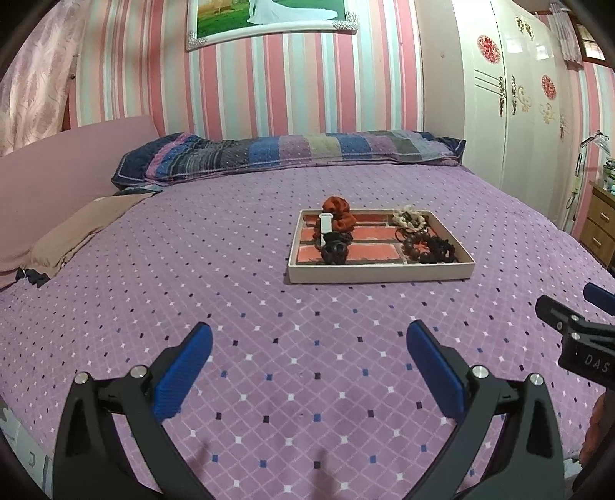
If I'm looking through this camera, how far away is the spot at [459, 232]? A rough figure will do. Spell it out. Fifty-one centimetres.
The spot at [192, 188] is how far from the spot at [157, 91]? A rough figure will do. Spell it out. One hundred thirty-six centimetres.
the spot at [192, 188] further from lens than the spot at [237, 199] Yes.
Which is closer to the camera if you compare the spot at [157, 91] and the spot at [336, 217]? The spot at [336, 217].
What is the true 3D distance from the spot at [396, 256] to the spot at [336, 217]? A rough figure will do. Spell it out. Seventeen centimetres.
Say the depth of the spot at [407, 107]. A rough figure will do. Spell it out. One hundred fifty-three centimetres.
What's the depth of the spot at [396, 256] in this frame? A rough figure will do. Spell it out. Forty-three centimetres.
